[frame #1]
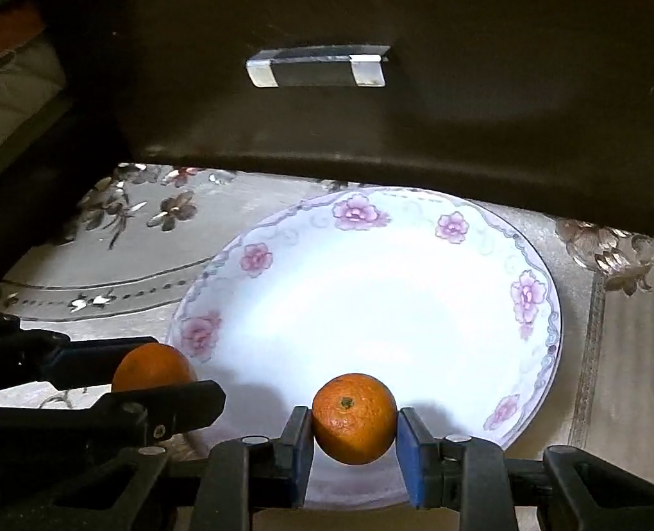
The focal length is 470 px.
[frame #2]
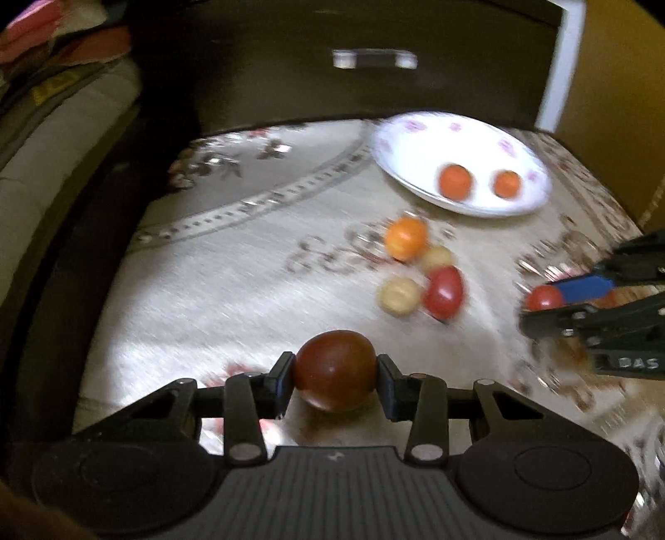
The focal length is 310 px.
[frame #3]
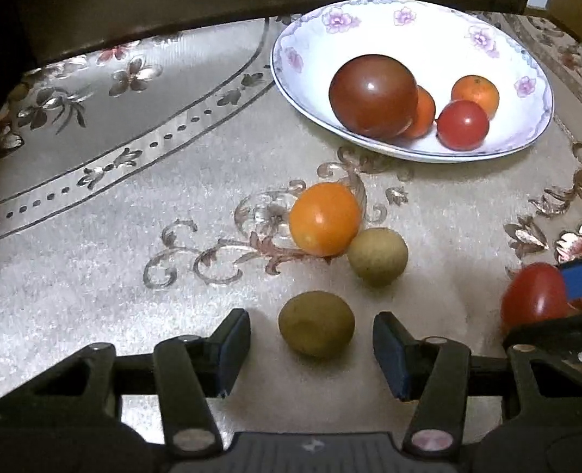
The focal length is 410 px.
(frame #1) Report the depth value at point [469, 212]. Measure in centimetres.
About 24.1 cm.

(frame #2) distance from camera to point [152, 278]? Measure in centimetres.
Estimated at 21.8 cm.

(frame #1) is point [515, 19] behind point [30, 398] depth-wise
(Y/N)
N

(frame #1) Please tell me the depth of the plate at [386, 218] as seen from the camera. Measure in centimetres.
Close to 26.6 cm.

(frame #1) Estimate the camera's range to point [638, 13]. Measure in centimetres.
The camera is 17.0 cm from point [638, 13].

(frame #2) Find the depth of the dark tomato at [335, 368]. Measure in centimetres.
The depth is 12.5 cm.

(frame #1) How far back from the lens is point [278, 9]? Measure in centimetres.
Estimated at 26.0 cm.

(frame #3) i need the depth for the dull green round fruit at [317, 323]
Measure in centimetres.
14.7 cm.

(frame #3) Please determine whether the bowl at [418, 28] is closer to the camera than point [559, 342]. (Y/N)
N

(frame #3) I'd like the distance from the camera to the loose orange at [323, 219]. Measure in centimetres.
Looks like 16.9 cm.

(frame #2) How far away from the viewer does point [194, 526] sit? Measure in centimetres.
Somewhere near 3.7 cm.

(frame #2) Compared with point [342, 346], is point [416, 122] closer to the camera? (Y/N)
N

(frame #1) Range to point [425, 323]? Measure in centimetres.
Maybe 22.7 cm.

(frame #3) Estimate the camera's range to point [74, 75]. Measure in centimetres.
Estimated at 28.0 cm.

